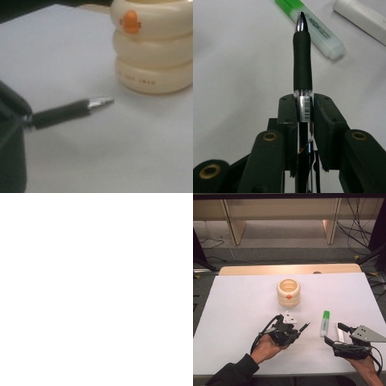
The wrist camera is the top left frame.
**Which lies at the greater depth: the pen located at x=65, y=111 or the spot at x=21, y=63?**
The spot at x=21, y=63

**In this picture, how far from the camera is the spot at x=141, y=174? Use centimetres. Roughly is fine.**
24 centimetres

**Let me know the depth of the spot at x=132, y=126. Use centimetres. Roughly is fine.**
30 centimetres

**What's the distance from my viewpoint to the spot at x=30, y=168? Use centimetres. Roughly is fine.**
26 centimetres

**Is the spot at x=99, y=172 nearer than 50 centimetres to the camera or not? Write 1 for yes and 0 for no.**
1

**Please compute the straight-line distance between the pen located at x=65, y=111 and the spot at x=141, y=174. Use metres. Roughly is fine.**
0.09 metres

